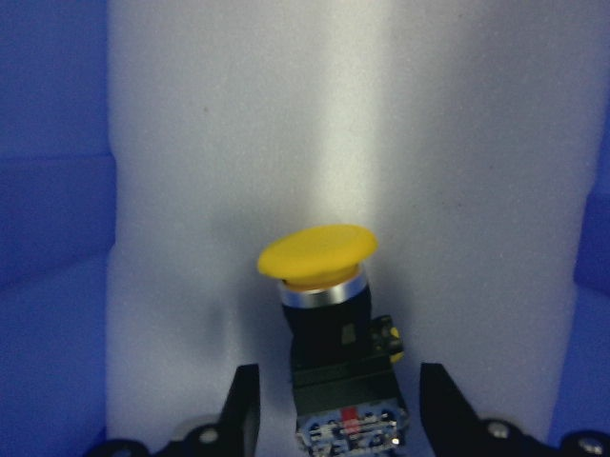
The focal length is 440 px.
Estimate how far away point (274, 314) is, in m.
0.170
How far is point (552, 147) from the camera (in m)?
0.158
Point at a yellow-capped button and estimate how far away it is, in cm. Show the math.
Location: (316, 257)
Edges: (261, 272), (375, 241)
Apparent size = sqrt((375 - 261)^2 + (272 - 241)^2) = 118 px
Physical size: about 4.0 cm
Depth = focal length * physical size / apparent size = 440 * 4.0 / 118 = 14.9 cm
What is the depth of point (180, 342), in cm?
17.1
